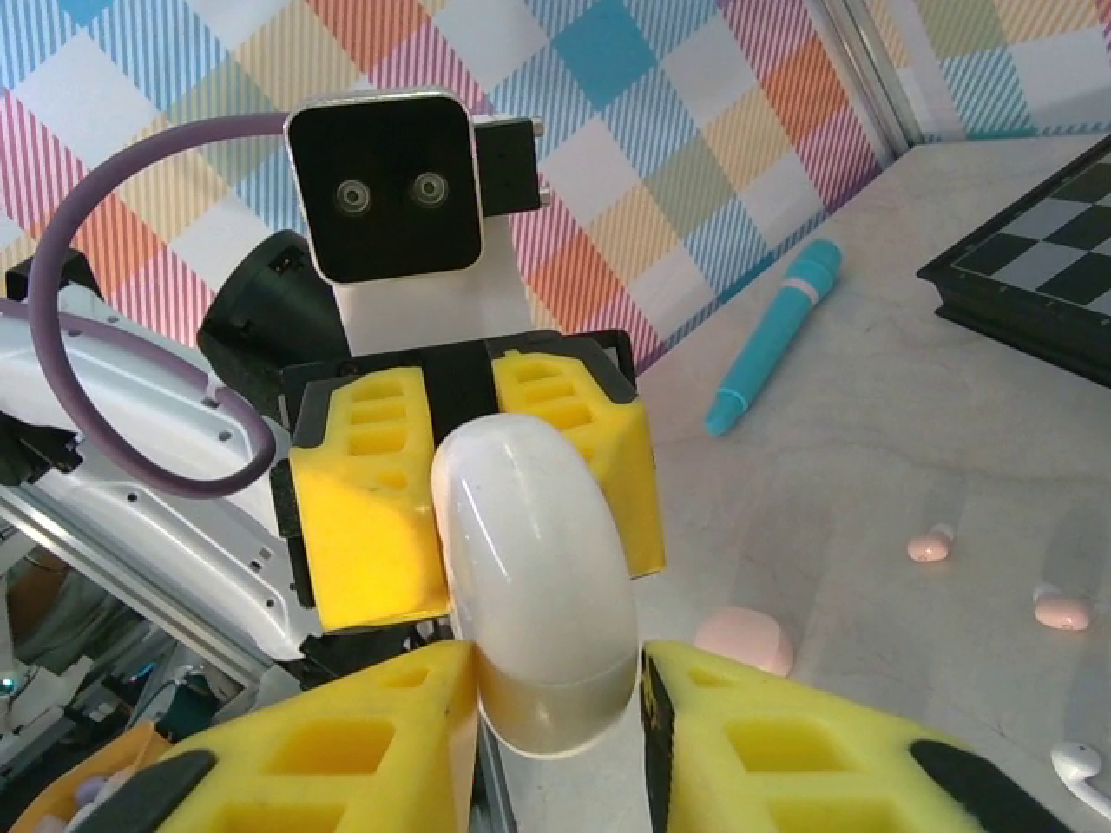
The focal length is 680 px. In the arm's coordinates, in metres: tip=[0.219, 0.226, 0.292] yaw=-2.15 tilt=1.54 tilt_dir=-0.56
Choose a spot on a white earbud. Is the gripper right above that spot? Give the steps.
White earbud: pixel (1078, 762)
Spot straight below the gripper: (558, 676)
Gap right in the image ≈ 0.074 m
Gap up in the image ≈ 0.115 m (measured parallel to the ground, though from here the point appears below the landing spot)
Image right, in the arm's axes = (cos(yaw), sin(yaw)) = (cos(-2.15), sin(-2.15)) = (-0.547, -0.837)
Image up, in the arm's axes = (-sin(yaw), cos(yaw)) = (0.837, -0.547)
Move = gap right × image right + gap up × image up = 0.074 × (-0.547, -0.837) + 0.115 × (0.837, -0.547) = (0.056, -0.125) m
Goal = tip + move = (0.219, 0.226) + (0.056, -0.125) = (0.275, 0.101) m
Length of the move = √(0.056² + (-0.125)²) = 0.137 m
Lined up (within 0.02 m)? 0.137 ≥ 0.02, so no
